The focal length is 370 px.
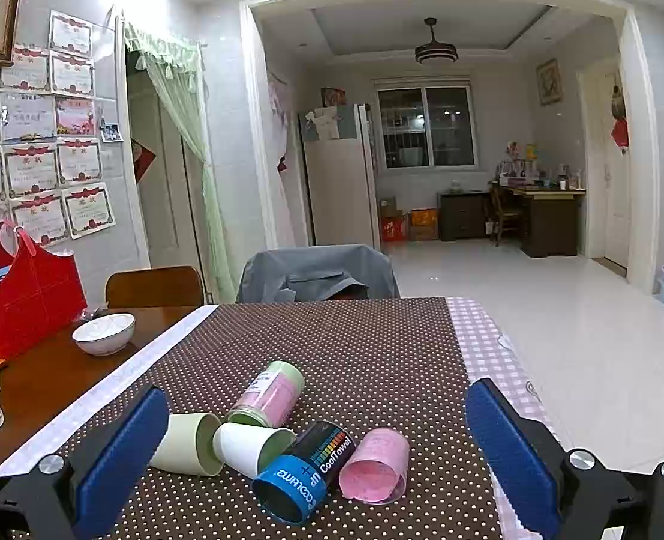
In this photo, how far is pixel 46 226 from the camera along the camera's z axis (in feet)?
3.485

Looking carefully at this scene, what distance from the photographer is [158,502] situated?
328mm

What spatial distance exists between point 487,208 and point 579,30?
2648 mm

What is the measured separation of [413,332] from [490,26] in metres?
4.108

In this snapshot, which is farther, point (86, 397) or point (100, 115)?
point (100, 115)

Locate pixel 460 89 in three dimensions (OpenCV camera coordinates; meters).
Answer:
(1.802, -2.517, 4.519)

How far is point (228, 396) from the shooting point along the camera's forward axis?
0.553 metres

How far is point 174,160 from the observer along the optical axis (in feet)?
7.734

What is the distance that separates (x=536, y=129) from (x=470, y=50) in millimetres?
1373

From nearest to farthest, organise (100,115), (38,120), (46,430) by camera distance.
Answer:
(46,430) → (38,120) → (100,115)

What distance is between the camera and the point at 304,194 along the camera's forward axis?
12.695 ft

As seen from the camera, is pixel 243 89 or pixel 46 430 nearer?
pixel 46 430

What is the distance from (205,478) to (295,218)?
3150 mm

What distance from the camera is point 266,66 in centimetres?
251.8

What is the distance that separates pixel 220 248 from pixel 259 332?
1903 millimetres

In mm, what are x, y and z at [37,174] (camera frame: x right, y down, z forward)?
(-1069, -360, 1005)

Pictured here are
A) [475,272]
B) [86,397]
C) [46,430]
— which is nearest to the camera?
[46,430]

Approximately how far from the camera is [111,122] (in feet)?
4.635

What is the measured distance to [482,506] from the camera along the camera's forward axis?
0.969 feet

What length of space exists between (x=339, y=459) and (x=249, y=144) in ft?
7.898

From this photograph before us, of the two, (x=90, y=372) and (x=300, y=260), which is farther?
(x=300, y=260)

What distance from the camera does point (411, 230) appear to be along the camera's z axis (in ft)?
16.142

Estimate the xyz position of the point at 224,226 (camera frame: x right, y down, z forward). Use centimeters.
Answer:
(-76.5, -31.5, 255.1)
